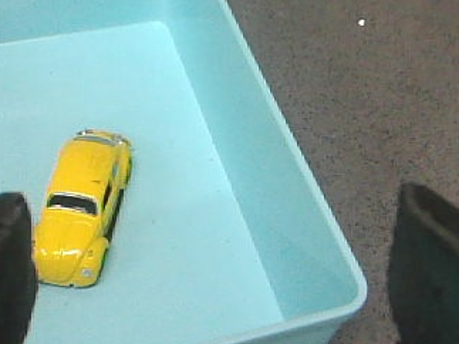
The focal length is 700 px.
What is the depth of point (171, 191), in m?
0.461
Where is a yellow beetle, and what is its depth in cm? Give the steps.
Position in the image: (90, 178)
Edge pixels: (57, 284), (104, 130)
Size in the image = √((104 - 57)² + (284 - 130)²) = 161 px
Actual size ≈ 10.0 cm
Distance from the camera = focal length · actual size / size in the image = 700 · 10.0 / 161 = 43.5 cm
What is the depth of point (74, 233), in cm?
40.1
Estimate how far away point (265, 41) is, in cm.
57.6
